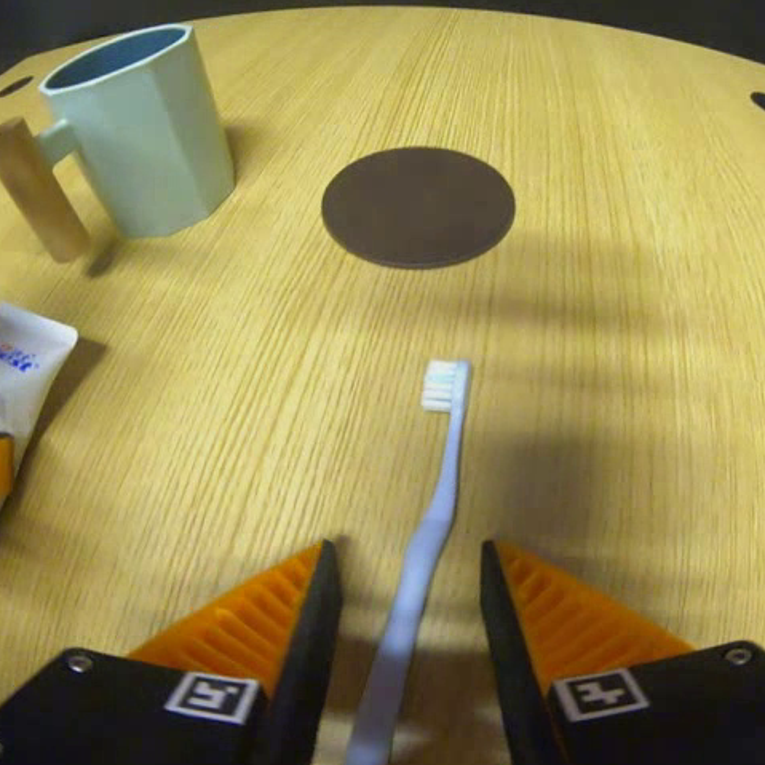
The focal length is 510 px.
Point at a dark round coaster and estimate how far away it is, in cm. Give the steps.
Position in the image: (416, 206)
Endpoints: (321, 207), (513, 207)
Apparent span = 513 − 321 = 192 px
Actual span ≈ 8.8 cm
Depth = focal length × actual span ÷ apparent span = 510 × 8.8 ÷ 192 = 23.4 cm
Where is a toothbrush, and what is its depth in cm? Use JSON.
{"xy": [443, 398], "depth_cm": 16.8}
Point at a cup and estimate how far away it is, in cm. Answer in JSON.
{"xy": [131, 95], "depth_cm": 16.2}
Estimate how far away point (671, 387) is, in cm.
16.9
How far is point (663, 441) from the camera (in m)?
0.16
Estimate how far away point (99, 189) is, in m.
0.20
